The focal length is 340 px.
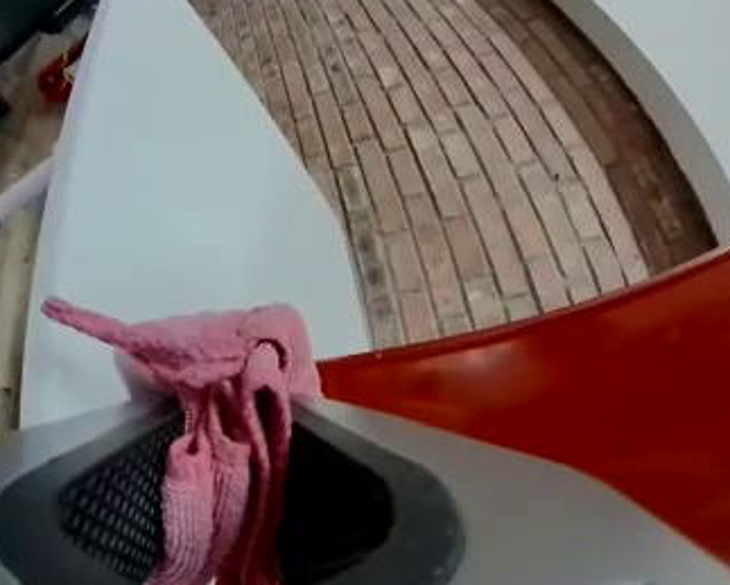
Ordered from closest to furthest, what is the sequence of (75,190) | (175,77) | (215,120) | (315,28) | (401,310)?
(75,190) < (175,77) < (215,120) < (401,310) < (315,28)

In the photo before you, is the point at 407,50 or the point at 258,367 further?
the point at 407,50

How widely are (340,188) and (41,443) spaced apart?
0.738 meters

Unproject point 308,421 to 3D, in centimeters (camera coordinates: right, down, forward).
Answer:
(-1.3, 3.5, 9.2)

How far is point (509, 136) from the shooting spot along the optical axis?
27.58 inches

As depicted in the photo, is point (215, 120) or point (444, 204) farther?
point (444, 204)

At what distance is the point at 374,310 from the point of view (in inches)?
26.70

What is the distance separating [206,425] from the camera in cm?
8.7

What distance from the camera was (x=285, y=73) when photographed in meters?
0.841

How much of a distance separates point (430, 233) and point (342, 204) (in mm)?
193

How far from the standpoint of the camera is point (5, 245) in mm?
502

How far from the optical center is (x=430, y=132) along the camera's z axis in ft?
2.398

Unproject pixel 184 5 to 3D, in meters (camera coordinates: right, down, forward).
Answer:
(-0.124, -0.225, 0.181)

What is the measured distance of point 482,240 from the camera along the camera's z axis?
2.208 ft

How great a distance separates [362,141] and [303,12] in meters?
0.596

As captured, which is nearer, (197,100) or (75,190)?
(75,190)

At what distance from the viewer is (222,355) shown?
8.8 centimetres

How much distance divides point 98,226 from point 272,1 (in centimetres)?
133.6

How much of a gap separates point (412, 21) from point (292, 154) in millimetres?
717

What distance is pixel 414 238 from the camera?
2.275 feet

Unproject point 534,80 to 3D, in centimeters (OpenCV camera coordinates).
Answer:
(42.1, -44.9, 71.6)

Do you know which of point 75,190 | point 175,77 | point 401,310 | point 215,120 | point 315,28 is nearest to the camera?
point 75,190

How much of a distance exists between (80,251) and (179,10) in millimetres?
225
